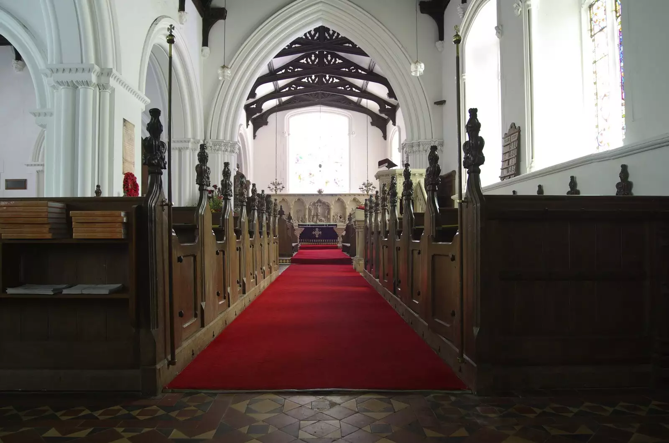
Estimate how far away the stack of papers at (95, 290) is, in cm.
216.0
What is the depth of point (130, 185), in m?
6.25
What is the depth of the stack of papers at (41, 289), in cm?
213.3
